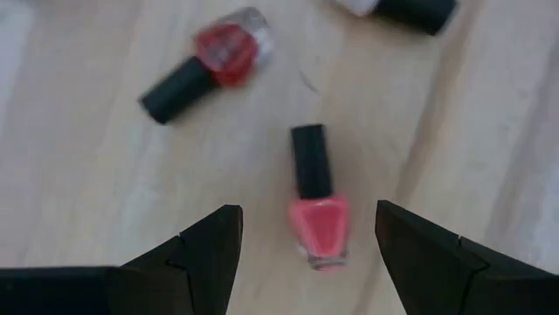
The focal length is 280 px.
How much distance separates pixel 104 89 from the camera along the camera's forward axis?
13.5cm

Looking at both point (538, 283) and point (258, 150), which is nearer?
point (538, 283)

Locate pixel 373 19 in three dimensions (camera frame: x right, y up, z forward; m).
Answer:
(0.044, 0.068, 0.136)

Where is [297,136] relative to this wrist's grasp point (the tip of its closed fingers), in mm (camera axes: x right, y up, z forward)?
(-3, 30, 17)

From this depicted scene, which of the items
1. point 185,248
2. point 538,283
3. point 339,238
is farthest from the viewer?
point 339,238

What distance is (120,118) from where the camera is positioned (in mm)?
136

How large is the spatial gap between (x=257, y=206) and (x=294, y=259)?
32 millimetres

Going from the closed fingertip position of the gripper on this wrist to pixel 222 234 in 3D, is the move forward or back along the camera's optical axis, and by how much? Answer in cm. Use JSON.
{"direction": "back", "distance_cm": 3.1}

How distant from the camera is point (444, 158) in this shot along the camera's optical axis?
0.455 feet

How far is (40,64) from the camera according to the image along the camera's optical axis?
0.134 metres

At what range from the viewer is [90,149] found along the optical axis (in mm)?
136

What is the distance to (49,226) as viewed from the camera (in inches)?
5.40

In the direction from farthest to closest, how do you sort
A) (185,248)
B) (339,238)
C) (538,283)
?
(339,238) > (185,248) > (538,283)

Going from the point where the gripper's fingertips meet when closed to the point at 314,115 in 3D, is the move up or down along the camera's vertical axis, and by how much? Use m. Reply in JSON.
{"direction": "up", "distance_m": 0.041}

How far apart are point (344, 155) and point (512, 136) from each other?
0.276 ft

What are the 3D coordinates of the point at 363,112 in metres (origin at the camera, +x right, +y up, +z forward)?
(0.040, 0.023, 0.137)

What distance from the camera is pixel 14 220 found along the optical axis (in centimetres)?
13.7

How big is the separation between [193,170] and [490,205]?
148 millimetres

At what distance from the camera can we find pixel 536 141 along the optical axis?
0.455 feet

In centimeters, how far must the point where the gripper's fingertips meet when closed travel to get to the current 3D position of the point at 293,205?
2.0

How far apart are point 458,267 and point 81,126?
0.160 meters

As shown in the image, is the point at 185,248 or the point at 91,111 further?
the point at 91,111

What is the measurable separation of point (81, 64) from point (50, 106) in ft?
0.083

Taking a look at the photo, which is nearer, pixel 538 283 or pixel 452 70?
pixel 538 283

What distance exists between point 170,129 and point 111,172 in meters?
0.036

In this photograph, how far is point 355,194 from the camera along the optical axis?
139mm

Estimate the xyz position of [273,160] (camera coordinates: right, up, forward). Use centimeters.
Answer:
(-0.4, 0.0, 13.8)
